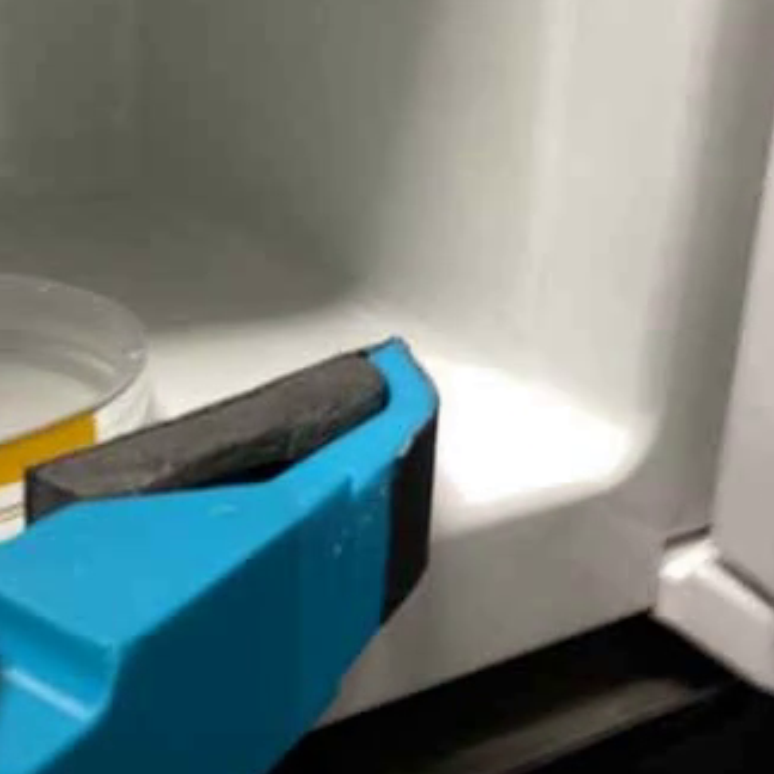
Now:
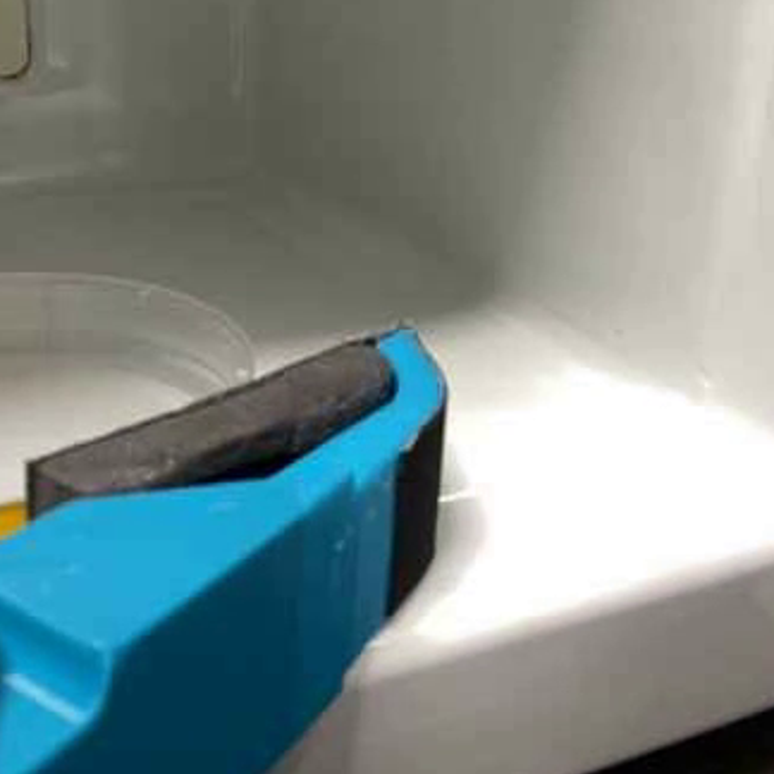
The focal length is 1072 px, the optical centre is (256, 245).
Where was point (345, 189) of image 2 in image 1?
[218, 199]
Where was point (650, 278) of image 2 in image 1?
[478, 266]
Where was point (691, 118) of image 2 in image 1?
[507, 123]
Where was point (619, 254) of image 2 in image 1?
[453, 246]
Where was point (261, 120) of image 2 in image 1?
[141, 136]
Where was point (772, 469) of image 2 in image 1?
[576, 426]
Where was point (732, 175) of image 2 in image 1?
[540, 172]
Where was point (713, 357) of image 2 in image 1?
[528, 332]
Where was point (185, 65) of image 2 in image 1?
[67, 83]
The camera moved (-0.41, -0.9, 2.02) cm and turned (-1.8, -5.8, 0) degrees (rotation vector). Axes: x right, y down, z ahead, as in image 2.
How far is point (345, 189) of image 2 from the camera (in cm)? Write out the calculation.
Match in image 1: (218, 199)
Lens distortion: small
Corrected for the turn = (218, 199) rotated by (1.8, 5.8, 0) degrees = (327, 165)
Parallax in y = 165 - 189 = -24 px
Pixels from centre = 165 - 245 = -80 px
Depth = (focal length × move down - pixels from centre × move ahead) / parallax = (1072 × (-0.9) - (-80) × 2.02) / (-24) = (-964.8 - (-161.6)) / (-24) = -803.2 / (-24) = 33.5 cm
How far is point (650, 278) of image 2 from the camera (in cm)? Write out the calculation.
Match in image 1: (478, 266)
Lens distortion: small
Corrected for the turn = (478, 266) rotated by (1.8, 5.8, 0) degrees = (594, 232)
Parallax in x = 594 - 650 = -56 px
Pixels from centre = 594 - 256 = 338 px
Depth = (focal length × move right - pixels from centre × move ahead) / parallax = (1072 × (-0.41) - 338 × 2.02) / (-56) = (-439.52 - 682.76) / (-56) = -1122.28 / (-56) = 20.0 cm
